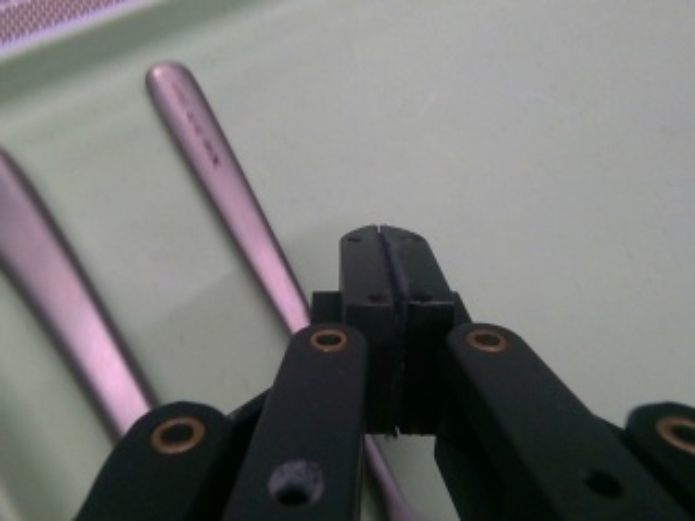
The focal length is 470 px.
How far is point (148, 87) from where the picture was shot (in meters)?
0.129

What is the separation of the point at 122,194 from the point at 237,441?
8.0 centimetres

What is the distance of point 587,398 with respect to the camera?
0.121m

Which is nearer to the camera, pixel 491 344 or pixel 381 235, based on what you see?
pixel 491 344

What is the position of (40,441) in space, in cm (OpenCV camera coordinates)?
(-6.1, 3.6, 9.1)

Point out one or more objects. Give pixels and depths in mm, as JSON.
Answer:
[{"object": "pale green tray", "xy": [574, 163], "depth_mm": 150}]

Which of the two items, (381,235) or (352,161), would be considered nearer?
(381,235)

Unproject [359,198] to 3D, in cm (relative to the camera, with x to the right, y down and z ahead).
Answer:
(0.3, -1.7, 12.9)

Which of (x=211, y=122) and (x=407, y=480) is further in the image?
(x=211, y=122)

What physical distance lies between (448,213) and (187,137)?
2.93 inches

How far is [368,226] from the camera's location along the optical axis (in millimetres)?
125

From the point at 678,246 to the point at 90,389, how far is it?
6.49 inches

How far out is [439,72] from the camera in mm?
153

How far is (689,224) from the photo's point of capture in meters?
0.150

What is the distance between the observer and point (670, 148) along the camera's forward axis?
161mm

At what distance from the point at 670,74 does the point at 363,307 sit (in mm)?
168

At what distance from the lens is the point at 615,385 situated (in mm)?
125

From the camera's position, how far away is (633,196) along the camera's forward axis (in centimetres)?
15.0
